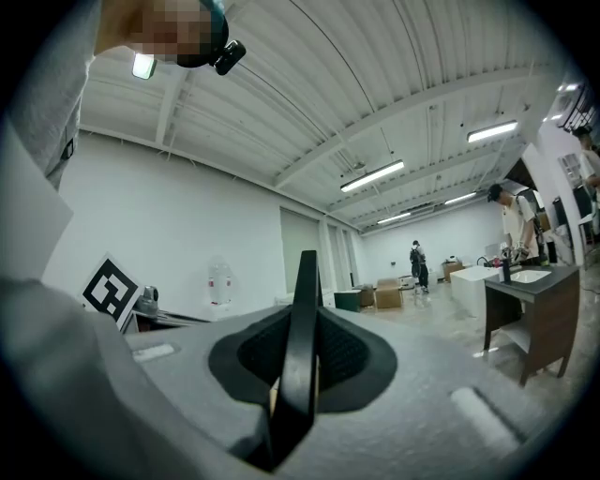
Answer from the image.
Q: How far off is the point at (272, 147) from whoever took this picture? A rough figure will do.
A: Around 190 centimeters.
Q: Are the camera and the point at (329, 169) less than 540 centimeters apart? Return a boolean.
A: True
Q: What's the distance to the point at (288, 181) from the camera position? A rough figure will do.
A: Around 242 centimeters.
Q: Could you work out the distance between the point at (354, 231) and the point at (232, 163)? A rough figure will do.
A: Around 468 centimeters.
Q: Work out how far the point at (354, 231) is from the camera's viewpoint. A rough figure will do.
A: Around 531 centimeters.
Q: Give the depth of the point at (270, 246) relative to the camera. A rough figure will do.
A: Around 240 centimeters.
